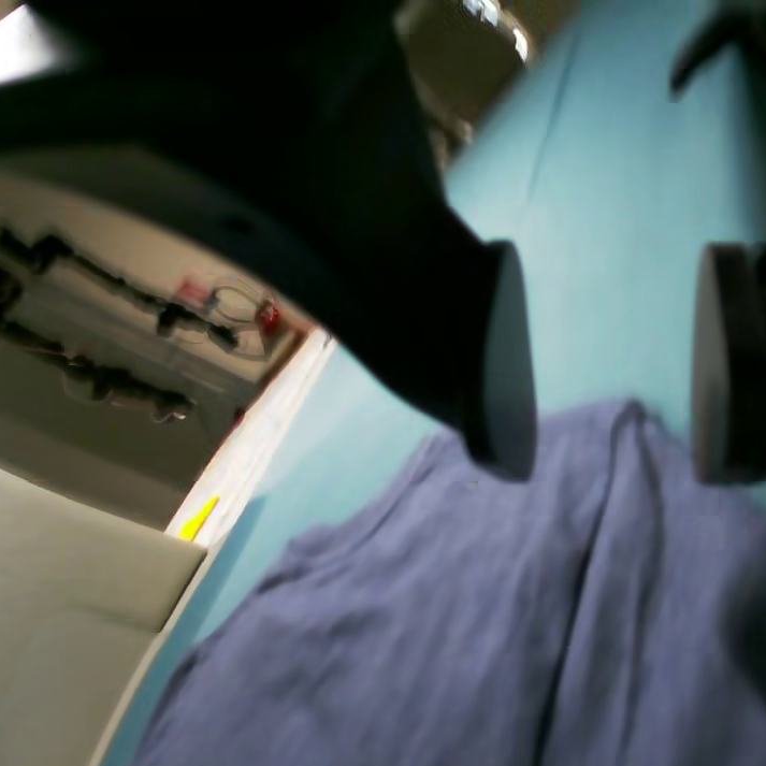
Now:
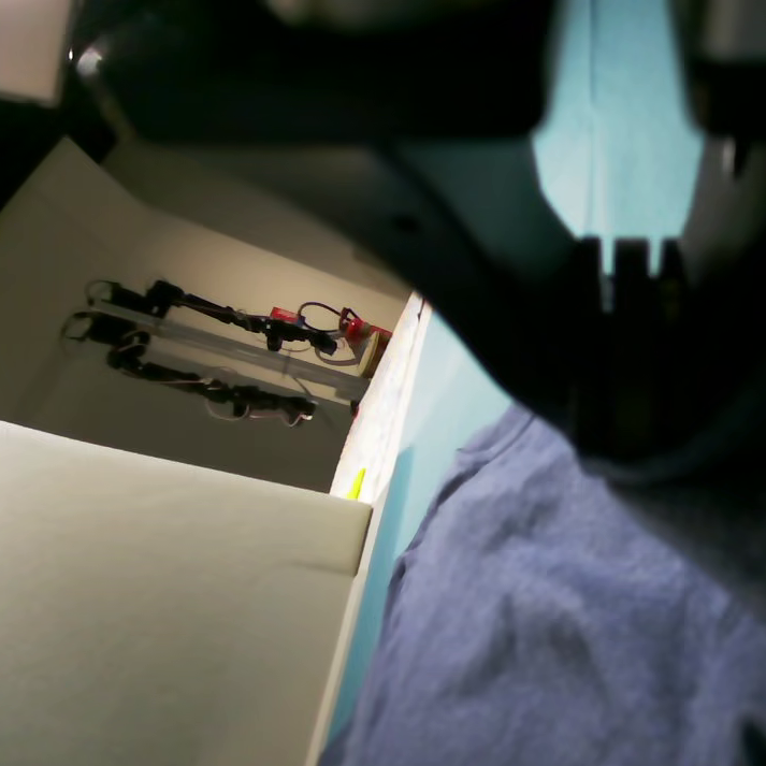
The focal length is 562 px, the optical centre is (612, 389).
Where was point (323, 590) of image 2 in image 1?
[116, 644]
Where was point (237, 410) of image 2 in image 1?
[98, 394]
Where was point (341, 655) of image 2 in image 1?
[117, 731]
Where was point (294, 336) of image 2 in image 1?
[192, 325]
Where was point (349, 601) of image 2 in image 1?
[140, 665]
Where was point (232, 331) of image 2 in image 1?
[117, 306]
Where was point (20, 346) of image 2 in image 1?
out of view
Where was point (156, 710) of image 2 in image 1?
out of view
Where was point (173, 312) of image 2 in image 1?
[54, 272]
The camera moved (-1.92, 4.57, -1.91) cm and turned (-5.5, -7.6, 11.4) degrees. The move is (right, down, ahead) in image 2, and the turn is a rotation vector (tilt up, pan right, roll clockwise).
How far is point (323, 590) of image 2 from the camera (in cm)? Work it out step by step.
Same point in image 1: (116, 644)
Lens distortion: too large to triangulate
Depth by eye ≈ 65.6 cm
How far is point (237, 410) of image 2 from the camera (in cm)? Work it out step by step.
Same point in image 1: (98, 394)
Lens distortion: too large to triangulate
Depth by eye ≈ 149.1 cm
